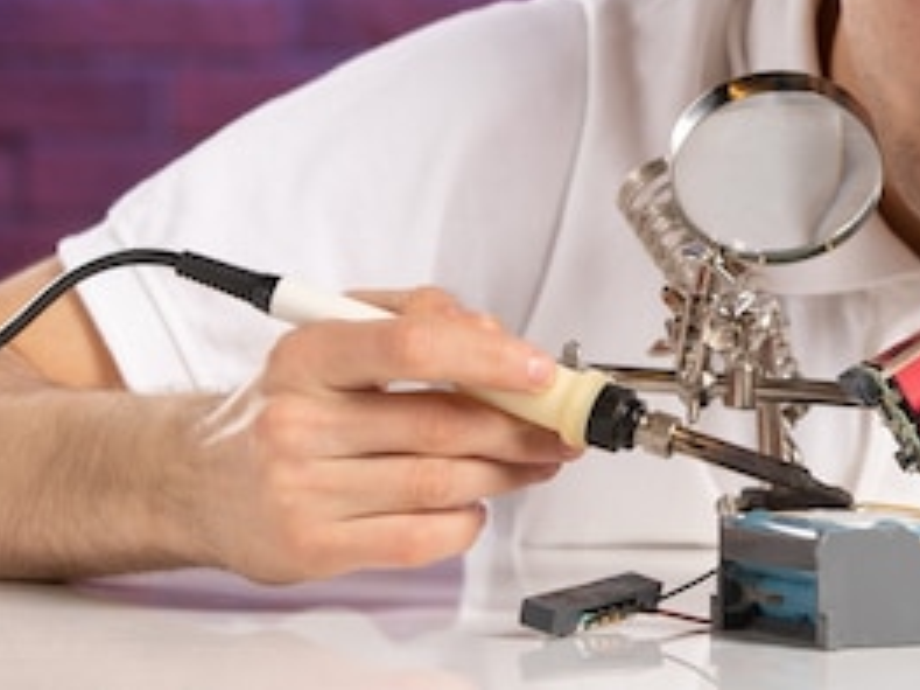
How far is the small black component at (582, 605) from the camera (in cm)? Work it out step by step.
Edge pixels: (520, 623), (663, 588)
Real size ≈ 4.4 cm
Size in the image = sqrt((663 - 520)^2 + (623 - 588)^2) = 147 px
Focal length ≈ 5350 px
Distance from the camera = focal length * real size / size in the image = 5350 * 4.4 / 147 = 160.1 cm
